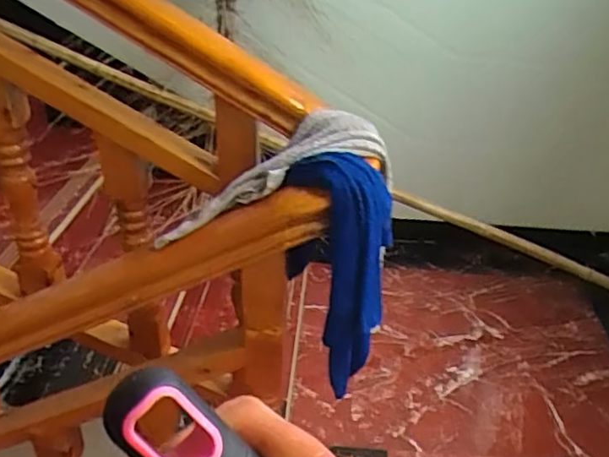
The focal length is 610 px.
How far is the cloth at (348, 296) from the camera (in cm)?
80.6
